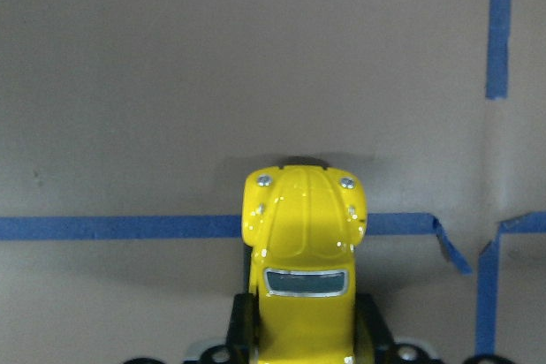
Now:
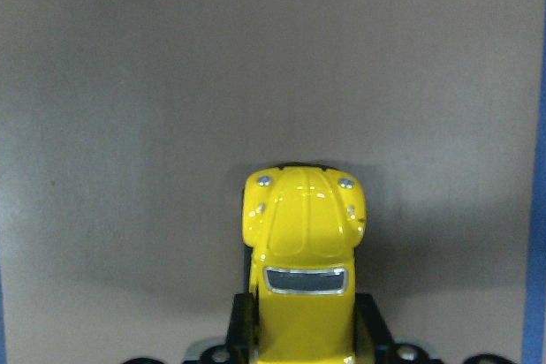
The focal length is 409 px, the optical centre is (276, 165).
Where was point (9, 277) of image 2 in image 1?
out of view
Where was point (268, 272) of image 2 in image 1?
moved
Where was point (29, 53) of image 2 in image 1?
out of view
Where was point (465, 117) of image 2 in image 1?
out of view
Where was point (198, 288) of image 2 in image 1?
out of view
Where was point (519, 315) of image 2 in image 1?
out of view
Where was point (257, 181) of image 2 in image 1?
moved
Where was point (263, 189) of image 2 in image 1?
moved
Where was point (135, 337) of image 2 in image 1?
out of view
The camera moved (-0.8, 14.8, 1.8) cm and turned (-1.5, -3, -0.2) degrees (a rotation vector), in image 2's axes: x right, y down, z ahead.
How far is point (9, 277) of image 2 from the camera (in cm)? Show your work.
Same point in image 1: out of view, so can't triangulate
Estimated depth ≈ 18.2 cm
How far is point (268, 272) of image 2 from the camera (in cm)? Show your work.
Same point in image 1: it moved, so can't triangulate
Estimated depth ≈ 14.3 cm
